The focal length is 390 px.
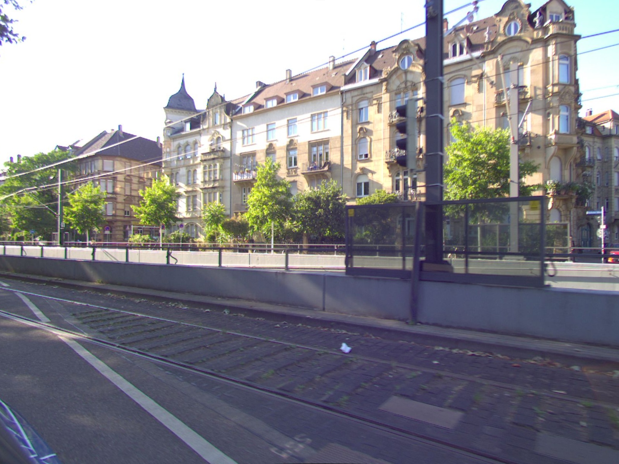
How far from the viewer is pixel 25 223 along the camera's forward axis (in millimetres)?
59799

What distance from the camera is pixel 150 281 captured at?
10218 mm

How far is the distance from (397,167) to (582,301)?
31.2 meters

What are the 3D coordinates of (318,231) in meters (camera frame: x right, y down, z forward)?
(0.78, -0.04, 32.55)

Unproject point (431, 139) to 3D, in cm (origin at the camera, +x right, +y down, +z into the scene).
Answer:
(187, -138, 586)

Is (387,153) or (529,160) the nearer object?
(529,160)

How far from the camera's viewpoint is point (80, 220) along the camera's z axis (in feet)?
160

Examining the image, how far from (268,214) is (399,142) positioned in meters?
24.1

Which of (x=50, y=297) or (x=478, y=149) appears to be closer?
(x=50, y=297)

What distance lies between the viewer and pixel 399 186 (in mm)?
34627

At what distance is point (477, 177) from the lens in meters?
23.0

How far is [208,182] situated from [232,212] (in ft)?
17.6

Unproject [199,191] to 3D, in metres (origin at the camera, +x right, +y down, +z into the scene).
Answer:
(-14.60, -5.17, 51.79)

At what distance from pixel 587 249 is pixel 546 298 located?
30.7 inches

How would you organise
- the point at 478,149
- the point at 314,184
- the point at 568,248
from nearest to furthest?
the point at 568,248 → the point at 478,149 → the point at 314,184

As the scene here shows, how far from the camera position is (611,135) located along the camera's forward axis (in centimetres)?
5466

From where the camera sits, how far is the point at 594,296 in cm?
456

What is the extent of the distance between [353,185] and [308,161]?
627 cm

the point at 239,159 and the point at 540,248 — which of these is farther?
the point at 239,159

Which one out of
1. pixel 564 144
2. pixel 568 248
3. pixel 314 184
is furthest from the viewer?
pixel 314 184

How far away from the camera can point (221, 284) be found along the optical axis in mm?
8616

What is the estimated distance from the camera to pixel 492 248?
5353mm

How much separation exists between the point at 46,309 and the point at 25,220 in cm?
6256
